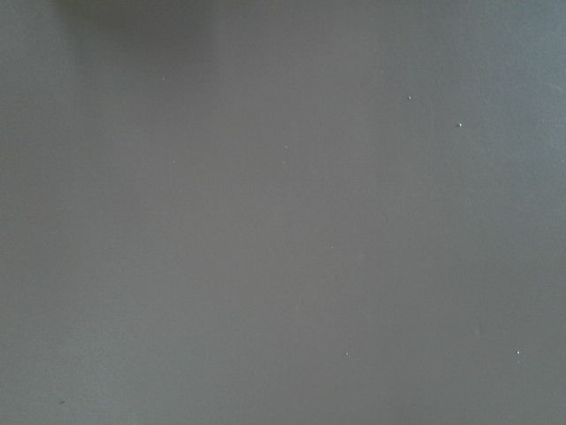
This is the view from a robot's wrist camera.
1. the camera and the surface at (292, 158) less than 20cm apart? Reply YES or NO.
NO
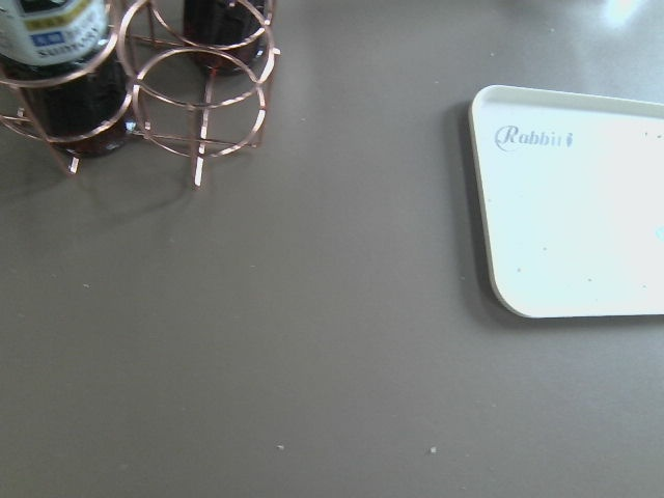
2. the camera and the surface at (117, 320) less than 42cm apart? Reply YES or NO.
YES
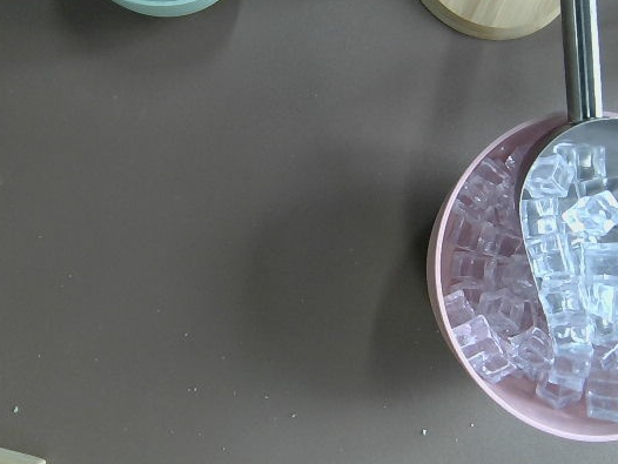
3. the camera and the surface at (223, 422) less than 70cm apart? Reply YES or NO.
YES
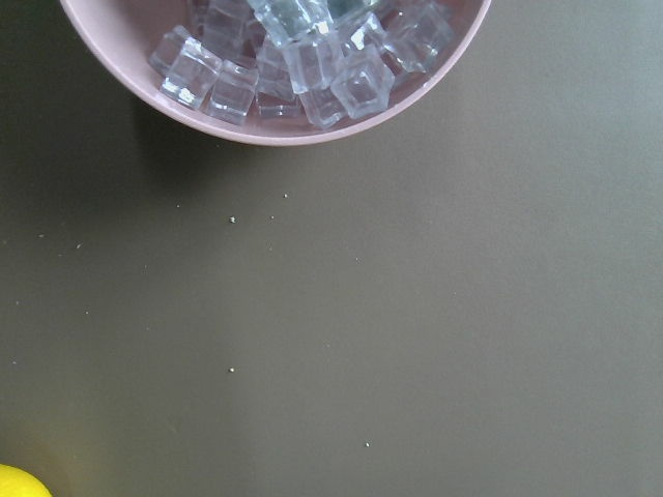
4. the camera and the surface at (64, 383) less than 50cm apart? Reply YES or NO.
YES
